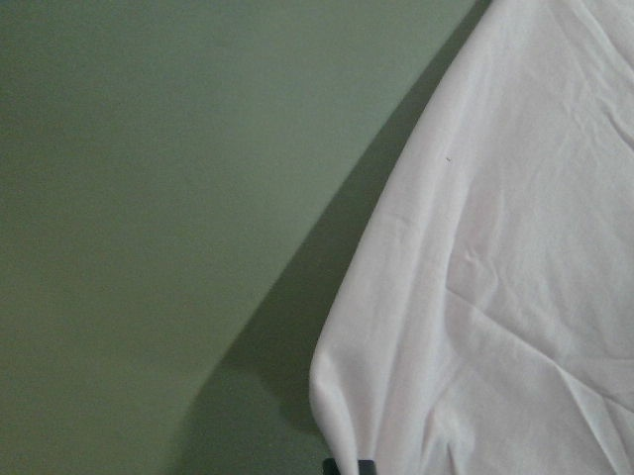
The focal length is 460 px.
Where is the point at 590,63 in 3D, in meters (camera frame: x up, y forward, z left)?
(0.093, 0.242, -0.144)

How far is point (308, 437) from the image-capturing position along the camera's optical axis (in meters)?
0.20

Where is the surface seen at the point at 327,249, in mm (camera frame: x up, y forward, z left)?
(-4, 212, -5)

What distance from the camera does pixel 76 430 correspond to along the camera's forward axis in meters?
0.19

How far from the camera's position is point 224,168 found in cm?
21.0

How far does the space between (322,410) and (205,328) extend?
0.219 feet

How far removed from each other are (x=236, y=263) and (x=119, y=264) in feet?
0.16

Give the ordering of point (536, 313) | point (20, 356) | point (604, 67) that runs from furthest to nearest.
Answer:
point (604, 67)
point (536, 313)
point (20, 356)

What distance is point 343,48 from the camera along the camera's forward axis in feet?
0.73

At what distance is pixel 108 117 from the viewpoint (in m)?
0.20

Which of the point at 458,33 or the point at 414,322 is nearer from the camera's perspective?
the point at 414,322

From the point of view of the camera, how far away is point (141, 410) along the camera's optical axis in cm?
19.4

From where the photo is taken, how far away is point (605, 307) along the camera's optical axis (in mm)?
226

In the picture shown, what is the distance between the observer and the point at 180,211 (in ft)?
0.67

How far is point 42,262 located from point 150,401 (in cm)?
7.5

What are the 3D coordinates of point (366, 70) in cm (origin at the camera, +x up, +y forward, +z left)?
(8.3, 22.5, -2.4)

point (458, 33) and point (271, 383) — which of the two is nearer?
point (271, 383)

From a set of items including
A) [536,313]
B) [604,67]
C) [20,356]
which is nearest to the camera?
[20,356]

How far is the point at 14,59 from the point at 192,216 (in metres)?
0.10

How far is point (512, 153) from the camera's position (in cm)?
23.1

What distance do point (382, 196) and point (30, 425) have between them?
179 mm

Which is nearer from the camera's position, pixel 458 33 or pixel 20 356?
pixel 20 356

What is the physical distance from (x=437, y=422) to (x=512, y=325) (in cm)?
5.9
